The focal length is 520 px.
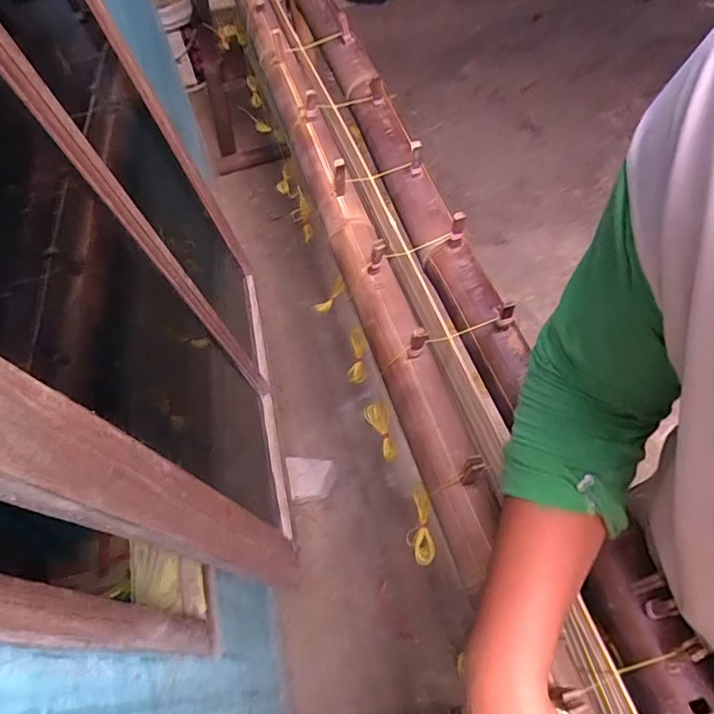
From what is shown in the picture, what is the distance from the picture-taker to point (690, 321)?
0.800 feet

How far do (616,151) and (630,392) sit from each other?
6.777 feet

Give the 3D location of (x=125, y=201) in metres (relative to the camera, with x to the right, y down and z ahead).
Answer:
(-0.215, -0.144, 0.484)

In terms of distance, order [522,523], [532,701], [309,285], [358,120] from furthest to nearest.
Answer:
[309,285], [358,120], [522,523], [532,701]

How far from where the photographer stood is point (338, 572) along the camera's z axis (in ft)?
4.387

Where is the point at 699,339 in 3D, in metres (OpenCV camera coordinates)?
(0.160, -0.008, 0.244)

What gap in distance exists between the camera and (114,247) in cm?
77.6

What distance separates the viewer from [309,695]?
1173 millimetres

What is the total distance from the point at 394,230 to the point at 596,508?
47.8cm

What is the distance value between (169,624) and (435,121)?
2.010 metres

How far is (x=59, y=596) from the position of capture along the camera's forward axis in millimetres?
413

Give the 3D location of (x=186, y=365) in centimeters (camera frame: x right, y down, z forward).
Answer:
(-35.7, 1.7, 109.3)

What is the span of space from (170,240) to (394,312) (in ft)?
1.825

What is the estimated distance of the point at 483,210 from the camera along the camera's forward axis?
192.3 cm

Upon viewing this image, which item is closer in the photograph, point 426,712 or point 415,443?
point 415,443

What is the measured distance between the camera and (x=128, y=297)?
34.97 inches

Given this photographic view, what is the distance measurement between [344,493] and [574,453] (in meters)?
1.096

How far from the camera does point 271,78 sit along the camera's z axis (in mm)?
903

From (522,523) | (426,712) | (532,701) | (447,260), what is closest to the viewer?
(532,701)

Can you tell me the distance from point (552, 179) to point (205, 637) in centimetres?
191.3

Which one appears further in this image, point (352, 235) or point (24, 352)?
point (24, 352)

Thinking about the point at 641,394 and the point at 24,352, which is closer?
the point at 641,394

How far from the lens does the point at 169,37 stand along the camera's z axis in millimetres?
1805
